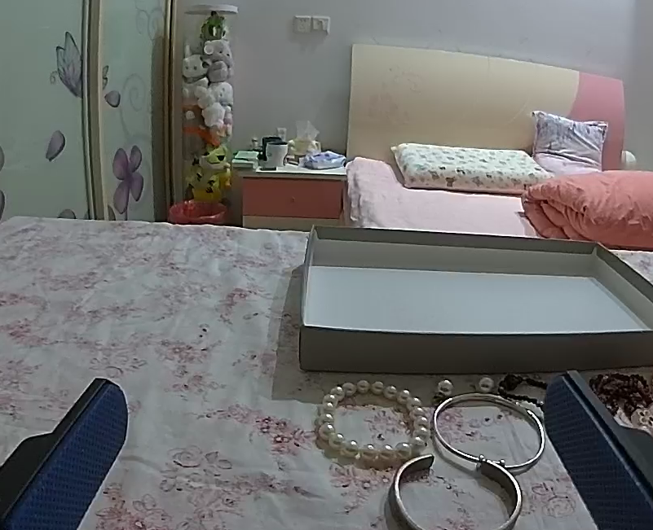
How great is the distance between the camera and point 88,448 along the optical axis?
3.52 inches

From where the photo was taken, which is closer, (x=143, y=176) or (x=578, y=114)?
(x=143, y=176)

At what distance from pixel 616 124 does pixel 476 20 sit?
928mm

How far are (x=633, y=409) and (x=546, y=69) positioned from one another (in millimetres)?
2367

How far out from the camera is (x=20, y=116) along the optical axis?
1.105m

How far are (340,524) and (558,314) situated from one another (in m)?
0.301

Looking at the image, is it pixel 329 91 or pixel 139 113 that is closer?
pixel 139 113

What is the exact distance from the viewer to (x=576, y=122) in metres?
2.252

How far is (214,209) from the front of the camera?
86.38 inches

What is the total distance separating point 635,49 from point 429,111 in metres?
1.293

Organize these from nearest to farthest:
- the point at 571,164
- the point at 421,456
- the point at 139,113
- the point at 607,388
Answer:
the point at 421,456, the point at 607,388, the point at 139,113, the point at 571,164

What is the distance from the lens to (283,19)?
2.177 meters

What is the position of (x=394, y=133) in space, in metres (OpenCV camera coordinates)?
(0.324, -0.620, 2.314)

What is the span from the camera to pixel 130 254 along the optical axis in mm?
505

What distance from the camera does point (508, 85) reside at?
7.313 feet

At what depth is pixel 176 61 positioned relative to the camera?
219.0cm

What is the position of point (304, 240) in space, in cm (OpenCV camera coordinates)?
(-2.5, -2.8, 57.2)

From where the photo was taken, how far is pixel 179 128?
7.536 ft

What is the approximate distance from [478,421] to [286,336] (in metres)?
0.156

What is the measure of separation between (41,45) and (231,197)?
4.041 ft

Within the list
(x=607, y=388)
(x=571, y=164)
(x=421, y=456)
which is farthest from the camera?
(x=571, y=164)

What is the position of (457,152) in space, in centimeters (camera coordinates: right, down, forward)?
(59.7, -50.9, 219.9)
